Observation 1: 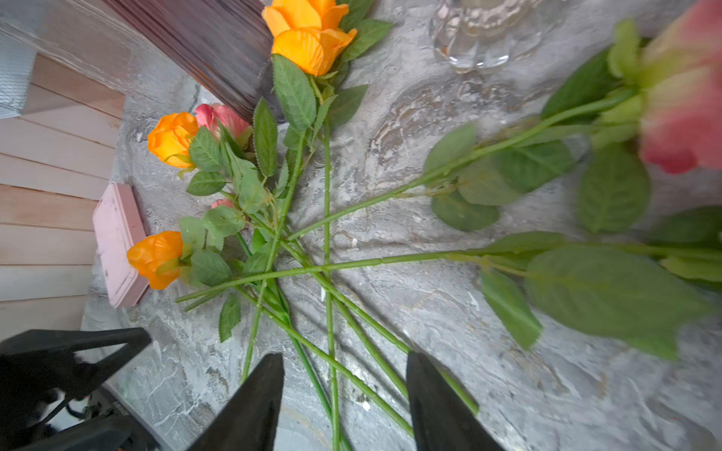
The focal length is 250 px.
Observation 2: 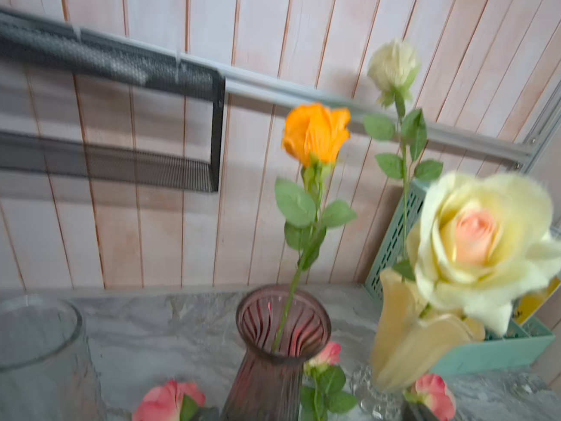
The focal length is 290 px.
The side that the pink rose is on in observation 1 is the left.
